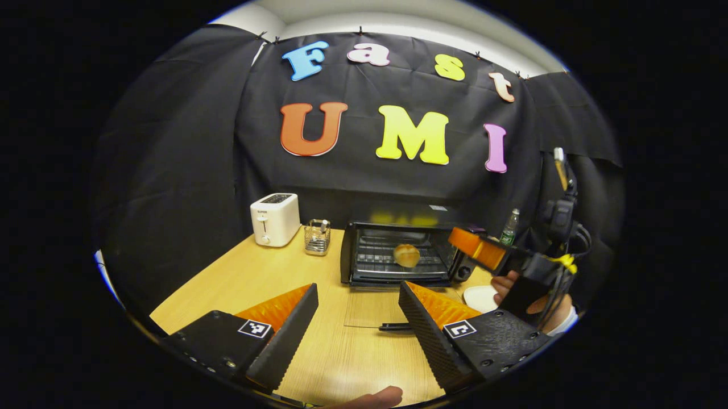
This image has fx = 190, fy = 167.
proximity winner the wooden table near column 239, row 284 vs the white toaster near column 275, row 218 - the wooden table
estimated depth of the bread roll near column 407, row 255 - 402 mm
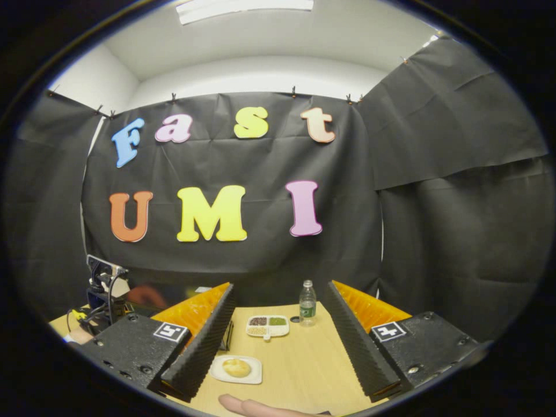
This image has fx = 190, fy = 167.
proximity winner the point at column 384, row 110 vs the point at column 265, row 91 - the point at column 384, row 110
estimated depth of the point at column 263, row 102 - 1070 mm
